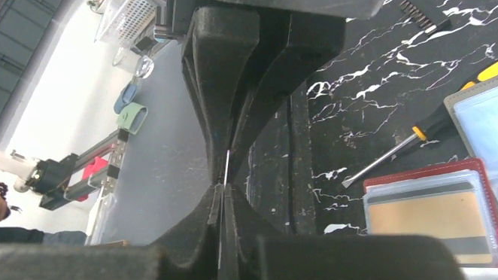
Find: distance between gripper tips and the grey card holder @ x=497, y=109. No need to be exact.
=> roughly 26 centimetres
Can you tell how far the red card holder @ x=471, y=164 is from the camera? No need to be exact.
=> The red card holder @ x=471, y=164 sits about 27 centimetres away.
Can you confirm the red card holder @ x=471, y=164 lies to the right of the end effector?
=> Yep.
